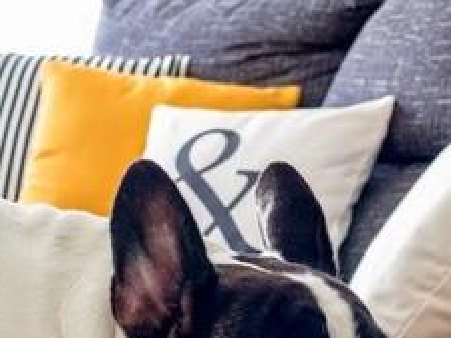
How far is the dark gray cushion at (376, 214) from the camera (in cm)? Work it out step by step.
Edges: (427, 162), (346, 279)
Physical span ≈ 22.8 cm
Span in the image = √((427 - 346)² + (279 - 162)²) = 142 px
Focal length ≈ 1290 px
Depth = focal length · physical span / span in the image = 1290 · 22.8 / 142 = 207.1 cm
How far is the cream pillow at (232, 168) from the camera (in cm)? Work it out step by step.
Edges: (143, 154), (381, 146)
Physical span ≈ 38.4 cm
Span in the image = √((381 - 143)² + (154 - 146)²) = 238 px
Depth = focal length · physical span / span in the image = 1290 · 38.4 / 238 = 208.1 cm
